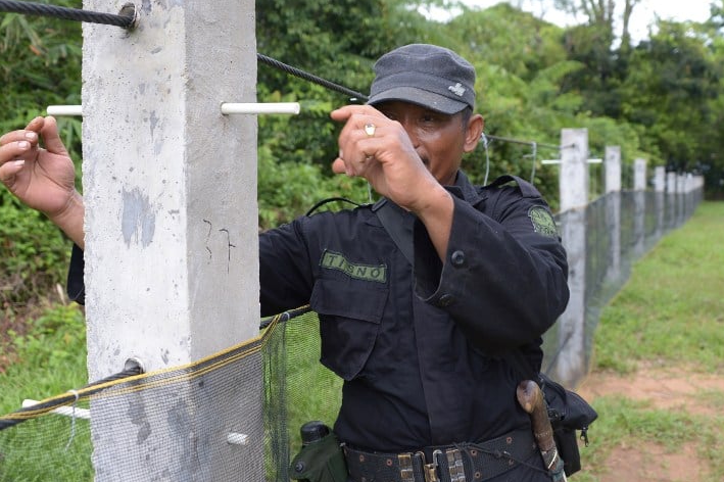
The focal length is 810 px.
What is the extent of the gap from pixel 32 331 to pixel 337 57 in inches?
215

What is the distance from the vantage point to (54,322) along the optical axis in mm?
5030

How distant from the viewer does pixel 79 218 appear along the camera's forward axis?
5.79ft

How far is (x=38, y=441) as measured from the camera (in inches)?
51.0

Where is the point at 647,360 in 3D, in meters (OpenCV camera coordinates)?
(2.51, 1.05, 7.13)

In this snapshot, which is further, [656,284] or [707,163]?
[707,163]

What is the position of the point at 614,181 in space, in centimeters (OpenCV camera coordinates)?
(292, -69, 941)

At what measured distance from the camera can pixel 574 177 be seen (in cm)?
605

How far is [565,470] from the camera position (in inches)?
94.4

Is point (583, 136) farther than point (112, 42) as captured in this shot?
Yes

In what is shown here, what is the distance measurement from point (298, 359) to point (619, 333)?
6.51 meters

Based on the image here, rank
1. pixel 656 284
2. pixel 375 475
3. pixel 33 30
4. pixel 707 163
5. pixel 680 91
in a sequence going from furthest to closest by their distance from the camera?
pixel 707 163 > pixel 680 91 > pixel 656 284 > pixel 33 30 > pixel 375 475

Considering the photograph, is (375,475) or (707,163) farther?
(707,163)

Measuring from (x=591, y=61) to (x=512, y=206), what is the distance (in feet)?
97.1

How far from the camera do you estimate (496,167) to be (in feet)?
32.1

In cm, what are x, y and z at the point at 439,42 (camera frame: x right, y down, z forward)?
(94, -240, 981)

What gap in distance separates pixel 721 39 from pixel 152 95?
44.9 meters

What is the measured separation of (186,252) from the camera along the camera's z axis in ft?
4.54

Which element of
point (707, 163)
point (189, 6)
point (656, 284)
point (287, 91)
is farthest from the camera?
point (707, 163)

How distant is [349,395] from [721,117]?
36.9 metres

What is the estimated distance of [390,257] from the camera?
1.94 meters

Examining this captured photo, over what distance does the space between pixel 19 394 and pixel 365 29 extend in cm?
666

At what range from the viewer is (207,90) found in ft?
4.68
